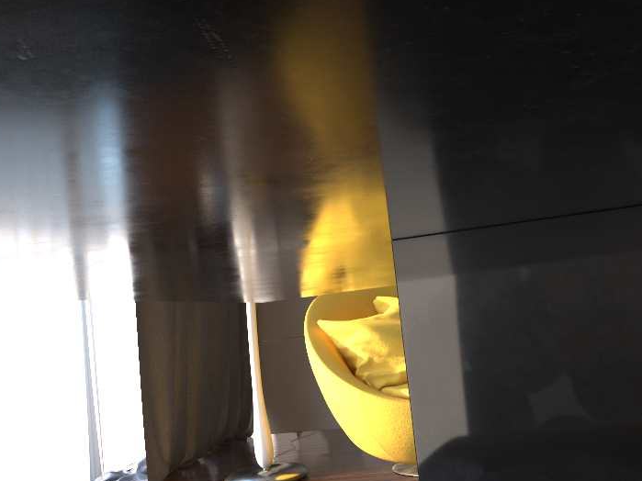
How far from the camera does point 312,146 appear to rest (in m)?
0.28

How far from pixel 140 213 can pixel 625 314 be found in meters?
0.33

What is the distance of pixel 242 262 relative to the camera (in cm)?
65

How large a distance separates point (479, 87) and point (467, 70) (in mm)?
18

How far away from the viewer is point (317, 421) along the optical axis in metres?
6.02

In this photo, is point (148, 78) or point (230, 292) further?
point (230, 292)

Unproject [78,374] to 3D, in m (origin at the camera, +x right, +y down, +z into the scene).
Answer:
(-1.24, 0.69, 4.43)

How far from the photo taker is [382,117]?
0.25 m

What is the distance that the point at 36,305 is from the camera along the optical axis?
4205 mm

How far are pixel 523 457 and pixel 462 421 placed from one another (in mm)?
49

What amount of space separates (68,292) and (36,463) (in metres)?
3.64

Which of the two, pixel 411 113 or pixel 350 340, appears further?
pixel 350 340

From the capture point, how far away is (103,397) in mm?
4665

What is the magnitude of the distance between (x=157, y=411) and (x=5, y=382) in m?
0.82

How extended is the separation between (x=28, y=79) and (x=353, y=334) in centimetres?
356

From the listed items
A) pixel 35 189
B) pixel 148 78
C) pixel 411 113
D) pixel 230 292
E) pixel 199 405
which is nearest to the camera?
pixel 148 78

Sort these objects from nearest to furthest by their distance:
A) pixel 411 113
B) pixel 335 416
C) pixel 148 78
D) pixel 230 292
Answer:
pixel 148 78
pixel 411 113
pixel 230 292
pixel 335 416

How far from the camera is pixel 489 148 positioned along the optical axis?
31 cm

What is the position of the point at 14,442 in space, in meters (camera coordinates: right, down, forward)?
(-1.36, 0.91, 3.87)

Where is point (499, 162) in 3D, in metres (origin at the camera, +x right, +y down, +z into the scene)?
(0.08, -0.03, 0.34)

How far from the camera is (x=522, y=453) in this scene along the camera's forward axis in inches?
21.7

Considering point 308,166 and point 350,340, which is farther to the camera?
point 350,340

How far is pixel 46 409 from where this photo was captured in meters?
4.13
